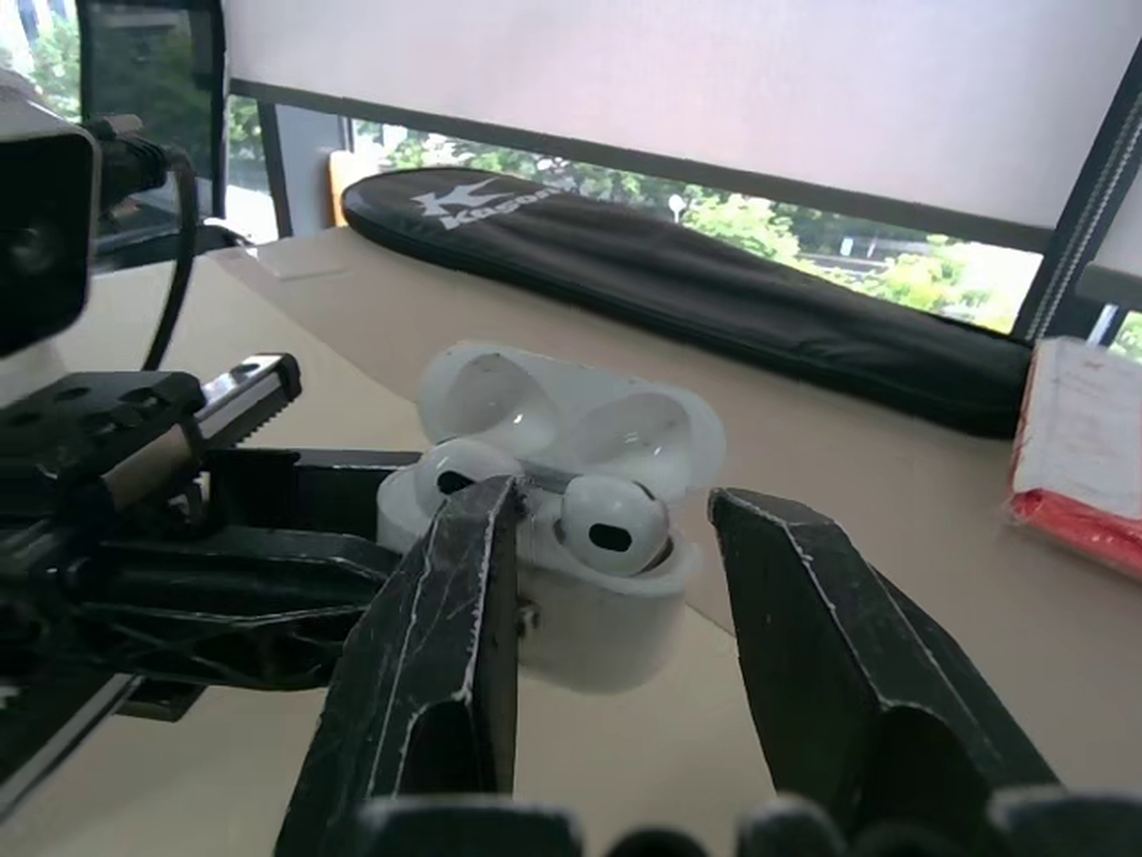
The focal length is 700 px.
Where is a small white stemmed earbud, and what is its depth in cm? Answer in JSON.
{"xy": [612, 525], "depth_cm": 11.5}
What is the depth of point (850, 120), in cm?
72.6
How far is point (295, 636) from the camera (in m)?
0.106
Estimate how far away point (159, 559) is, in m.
0.108
